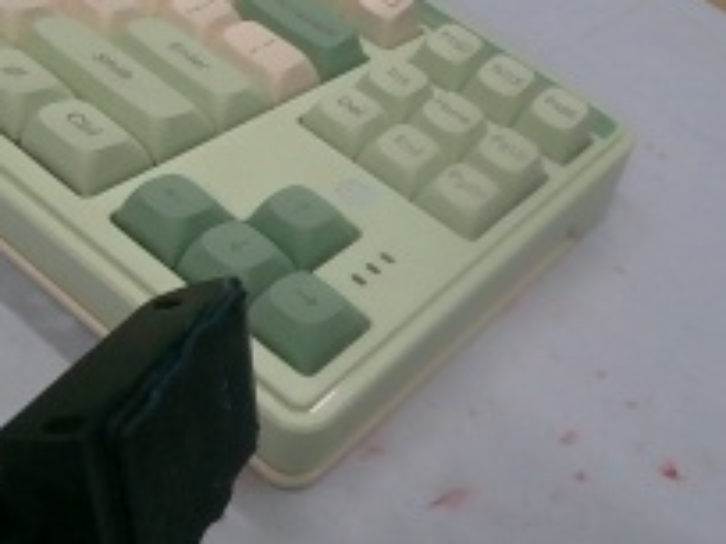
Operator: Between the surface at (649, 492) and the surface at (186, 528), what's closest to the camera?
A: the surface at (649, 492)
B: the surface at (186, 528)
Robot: B
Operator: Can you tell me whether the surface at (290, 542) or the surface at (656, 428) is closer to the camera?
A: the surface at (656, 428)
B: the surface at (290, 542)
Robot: B
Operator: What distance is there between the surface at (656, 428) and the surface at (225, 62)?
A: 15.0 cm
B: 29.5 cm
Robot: A
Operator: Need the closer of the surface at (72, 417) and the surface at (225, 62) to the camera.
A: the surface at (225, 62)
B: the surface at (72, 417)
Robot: B
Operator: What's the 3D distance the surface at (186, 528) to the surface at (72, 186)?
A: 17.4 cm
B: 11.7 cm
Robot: B
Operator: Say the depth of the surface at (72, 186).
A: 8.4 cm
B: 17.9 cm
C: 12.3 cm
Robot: B
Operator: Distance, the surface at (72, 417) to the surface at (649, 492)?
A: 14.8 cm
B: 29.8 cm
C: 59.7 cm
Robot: A
